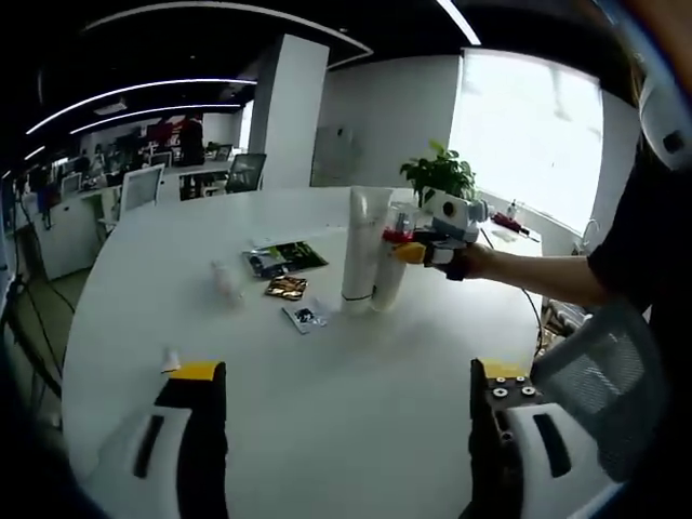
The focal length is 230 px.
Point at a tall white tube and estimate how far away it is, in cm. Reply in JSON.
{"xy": [369, 202], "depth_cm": 26.2}
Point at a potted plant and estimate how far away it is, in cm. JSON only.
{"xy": [446, 173], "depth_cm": 92.5}
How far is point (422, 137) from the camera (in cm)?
239.3
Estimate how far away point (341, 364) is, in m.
0.25
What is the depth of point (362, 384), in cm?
22.9
